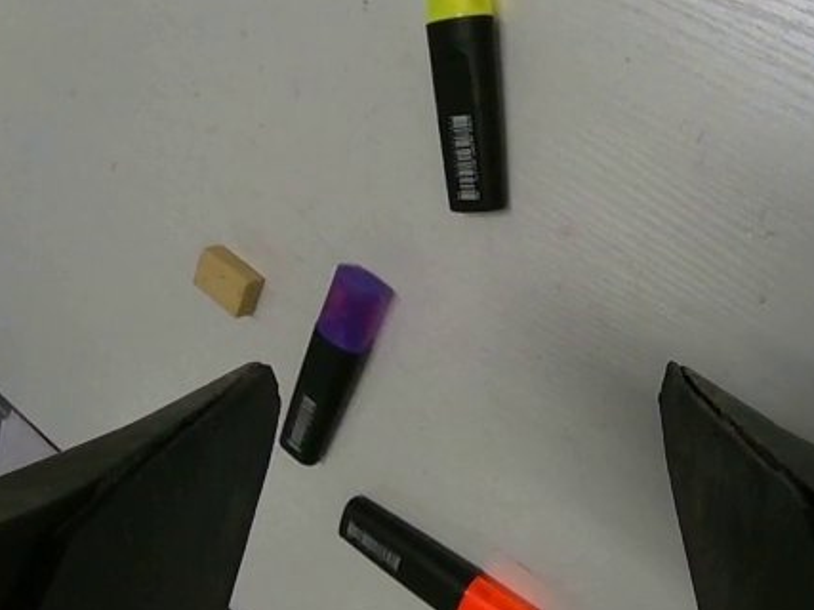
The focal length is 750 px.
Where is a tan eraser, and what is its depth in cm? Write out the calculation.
Position in the image: (225, 277)
Opposite edges: (201, 259), (256, 302)
Size in pixels = sqrt((256 - 201)^2 + (302 - 259)^2) = 70 px
Real size ≈ 3.5 cm
Distance = focal length * real size / size in pixels = 750 * 3.5 / 70 = 37.5 cm
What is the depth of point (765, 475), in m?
0.092
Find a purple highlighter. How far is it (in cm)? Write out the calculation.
Position in the image: (357, 304)
Opposite edges: (306, 355), (359, 375)
Size in pixels = sqrt((359 - 306)^2 + (375 - 355)^2) = 57 px
Real size ≈ 2.6 cm
Distance = focal length * real size / size in pixels = 750 * 2.6 / 57 = 34.2 cm
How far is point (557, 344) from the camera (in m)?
0.299
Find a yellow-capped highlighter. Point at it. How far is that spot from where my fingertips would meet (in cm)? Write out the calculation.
Where the fingertips would meet: pixel (468, 380), depth ≈ 14.9 cm
Yellow-capped highlighter: pixel (464, 46), depth ≈ 27.7 cm
Ahead = object depth - fingertip depth = 27.7 - 14.9 = 12.8 cm
Right of the fingertips ≈ -0.7 cm
Down from the fingertips ≈ -11.0 cm
Distance = sqrt(ahead^2 + right^2 + down^2) = sqrt(12.8^2 + (-0.7)^2 + (-11.0)^2) = 16.9 cm
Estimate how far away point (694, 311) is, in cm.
27.1
